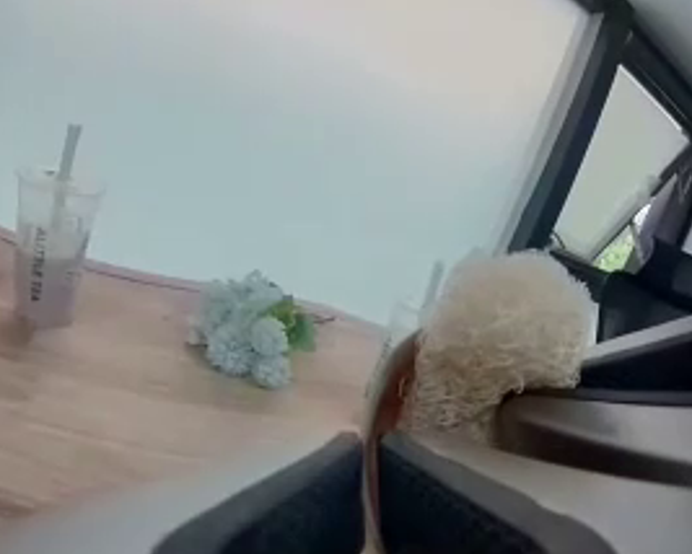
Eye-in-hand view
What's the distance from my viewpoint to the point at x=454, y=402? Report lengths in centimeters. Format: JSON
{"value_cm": 13.3}
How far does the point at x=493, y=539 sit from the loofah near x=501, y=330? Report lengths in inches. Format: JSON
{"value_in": 2.5}
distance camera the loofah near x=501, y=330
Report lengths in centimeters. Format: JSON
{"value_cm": 11.6}
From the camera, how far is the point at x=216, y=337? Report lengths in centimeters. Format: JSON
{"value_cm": 41.8}
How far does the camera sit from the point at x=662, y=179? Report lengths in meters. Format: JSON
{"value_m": 1.449}
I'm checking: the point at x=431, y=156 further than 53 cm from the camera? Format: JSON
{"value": true}
